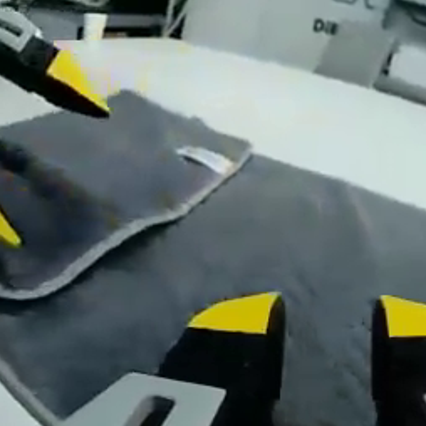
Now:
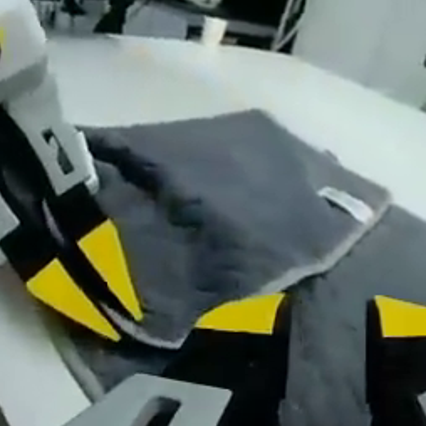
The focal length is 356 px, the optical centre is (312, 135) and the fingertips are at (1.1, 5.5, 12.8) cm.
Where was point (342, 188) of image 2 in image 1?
[202, 145]
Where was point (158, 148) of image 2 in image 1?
[27, 136]
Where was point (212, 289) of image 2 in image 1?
[65, 244]
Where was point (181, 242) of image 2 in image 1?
[43, 209]
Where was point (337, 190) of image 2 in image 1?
[196, 147]
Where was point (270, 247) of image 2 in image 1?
[119, 203]
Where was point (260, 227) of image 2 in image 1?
[114, 188]
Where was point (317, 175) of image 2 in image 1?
[178, 137]
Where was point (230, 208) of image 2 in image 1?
[87, 176]
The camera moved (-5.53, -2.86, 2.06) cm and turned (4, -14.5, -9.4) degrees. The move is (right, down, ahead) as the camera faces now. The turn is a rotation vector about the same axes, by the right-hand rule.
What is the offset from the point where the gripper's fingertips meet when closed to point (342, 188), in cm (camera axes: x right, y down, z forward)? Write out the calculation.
In image 1: (202, 145)
Lens distortion: too large to triangulate
Depth ≈ 35.8 cm
Right of the camera ≈ 3.1 cm
Down from the camera ≈ 5.5 cm
Offset = (right, down, depth) − fingertips = (3.1, 5.5, 35.8) − (1.1, 5.5, 12.8) = (2.0, 0.0, 23.0) cm
Between the fingers? no
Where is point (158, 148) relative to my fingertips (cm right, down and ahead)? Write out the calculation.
In image 1: (27, 136)
Lens distortion: too large to triangulate
Depth ≈ 31.1 cm
Right of the camera ≈ -14.4 cm
Down from the camera ≈ 1.3 cm
Offset = (right, down, depth) − fingertips = (-14.4, 1.3, 31.1) − (1.1, 5.5, 12.8) = (-15.5, -4.2, 18.3) cm
Between the fingers? no
